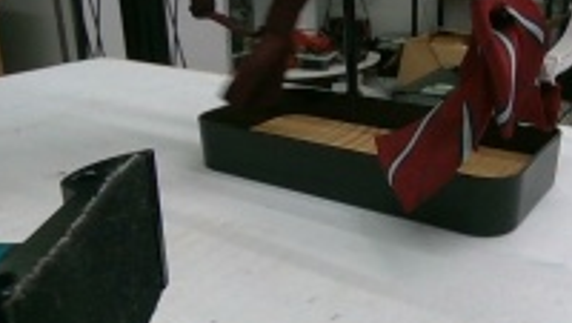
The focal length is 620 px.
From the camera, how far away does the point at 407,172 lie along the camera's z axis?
0.888 feet

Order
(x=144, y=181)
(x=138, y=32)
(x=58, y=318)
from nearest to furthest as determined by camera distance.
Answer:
(x=58, y=318)
(x=144, y=181)
(x=138, y=32)

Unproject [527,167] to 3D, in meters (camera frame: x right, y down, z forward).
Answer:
(0.111, 0.003, 0.277)

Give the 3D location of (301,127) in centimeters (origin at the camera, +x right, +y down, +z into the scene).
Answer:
(1.2, -2.3, 42.1)

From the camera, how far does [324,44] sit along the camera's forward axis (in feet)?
9.80

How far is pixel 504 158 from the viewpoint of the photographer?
351mm

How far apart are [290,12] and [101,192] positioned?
286 millimetres

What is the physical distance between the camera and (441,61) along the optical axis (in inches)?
100.07

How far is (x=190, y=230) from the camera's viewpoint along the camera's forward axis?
0.31 metres

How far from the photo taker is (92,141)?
1.457ft

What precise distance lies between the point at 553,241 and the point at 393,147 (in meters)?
0.09

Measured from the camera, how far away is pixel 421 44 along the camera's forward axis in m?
2.69

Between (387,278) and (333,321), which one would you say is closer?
(333,321)

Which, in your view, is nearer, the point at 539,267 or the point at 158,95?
the point at 539,267

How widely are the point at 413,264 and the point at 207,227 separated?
10.3 cm

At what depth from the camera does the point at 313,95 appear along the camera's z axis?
435mm

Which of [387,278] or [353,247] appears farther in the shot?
[353,247]

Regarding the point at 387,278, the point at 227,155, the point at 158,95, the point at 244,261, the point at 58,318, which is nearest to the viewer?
the point at 58,318

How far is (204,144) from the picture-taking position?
1.235 feet

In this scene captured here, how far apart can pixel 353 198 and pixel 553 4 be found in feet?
9.11

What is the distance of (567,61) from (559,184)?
3.34 inches

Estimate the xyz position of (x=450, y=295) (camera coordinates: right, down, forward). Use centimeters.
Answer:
(6.4, 5.2, 23.8)

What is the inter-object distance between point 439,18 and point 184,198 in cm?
318.8
